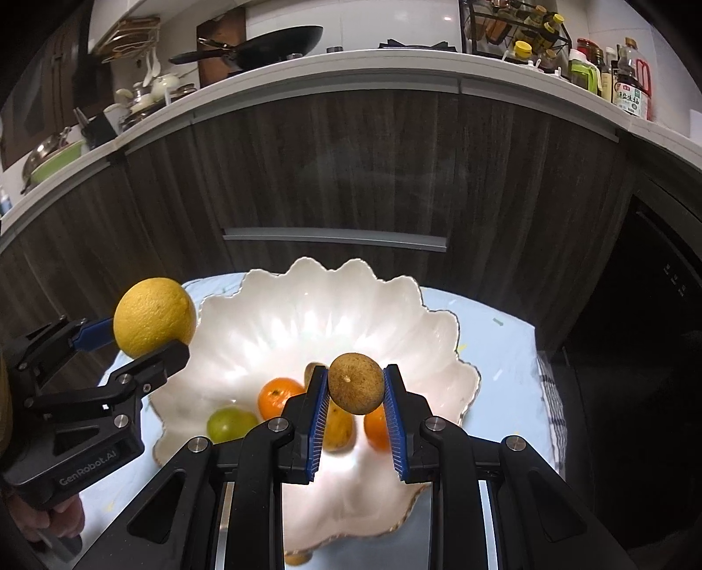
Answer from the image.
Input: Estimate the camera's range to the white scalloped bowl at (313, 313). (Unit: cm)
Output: approximately 30.5 centimetres
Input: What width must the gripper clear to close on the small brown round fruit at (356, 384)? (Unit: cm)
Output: approximately 2.3 centimetres
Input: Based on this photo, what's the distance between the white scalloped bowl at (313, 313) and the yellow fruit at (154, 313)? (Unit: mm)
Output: approximately 197 millimetres
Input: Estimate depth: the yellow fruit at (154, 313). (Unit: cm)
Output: approximately 11.8 centimetres
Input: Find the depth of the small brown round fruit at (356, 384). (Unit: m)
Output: approximately 0.104 metres
